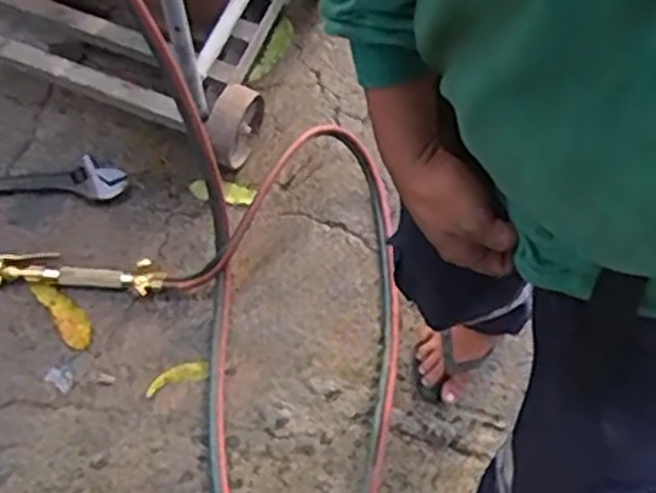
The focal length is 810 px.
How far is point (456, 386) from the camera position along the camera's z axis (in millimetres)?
1391

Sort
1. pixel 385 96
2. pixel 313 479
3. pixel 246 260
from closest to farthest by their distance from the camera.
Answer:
pixel 385 96 < pixel 313 479 < pixel 246 260

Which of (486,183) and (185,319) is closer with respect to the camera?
(486,183)

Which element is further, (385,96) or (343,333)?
(343,333)

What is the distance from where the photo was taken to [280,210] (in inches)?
59.30

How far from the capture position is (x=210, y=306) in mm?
1435

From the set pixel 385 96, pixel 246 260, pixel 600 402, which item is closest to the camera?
pixel 385 96

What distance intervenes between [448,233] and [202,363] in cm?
90.9

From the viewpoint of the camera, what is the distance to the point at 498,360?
141.0cm

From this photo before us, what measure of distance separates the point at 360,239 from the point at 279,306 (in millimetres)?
192

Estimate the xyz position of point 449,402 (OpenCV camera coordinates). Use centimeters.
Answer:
(20.7, 26.0, 138.6)

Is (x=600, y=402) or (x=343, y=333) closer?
(x=600, y=402)

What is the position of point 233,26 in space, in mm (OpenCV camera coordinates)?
(-171, -401, 1444)

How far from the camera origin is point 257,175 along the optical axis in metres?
1.542

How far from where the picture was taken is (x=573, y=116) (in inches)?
12.45

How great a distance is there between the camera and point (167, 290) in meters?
1.442

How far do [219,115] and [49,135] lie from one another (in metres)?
0.433

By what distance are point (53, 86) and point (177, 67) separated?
0.507 m

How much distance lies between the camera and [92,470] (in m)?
1.359

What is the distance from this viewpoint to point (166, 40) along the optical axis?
1.177m

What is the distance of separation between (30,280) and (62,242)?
8.6 centimetres

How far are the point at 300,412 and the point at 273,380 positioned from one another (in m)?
0.071

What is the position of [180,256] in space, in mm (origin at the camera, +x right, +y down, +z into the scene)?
(-258, 15, 1452)
